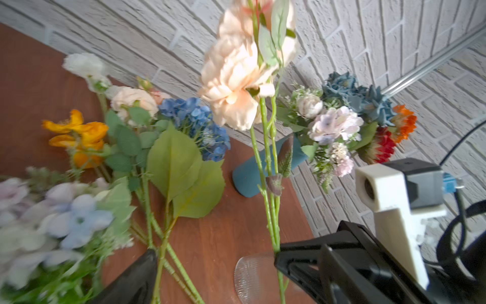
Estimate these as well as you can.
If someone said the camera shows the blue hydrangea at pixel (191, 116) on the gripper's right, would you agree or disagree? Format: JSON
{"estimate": "disagree"}

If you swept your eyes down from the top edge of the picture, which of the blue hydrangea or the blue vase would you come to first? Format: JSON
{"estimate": "the blue hydrangea"}

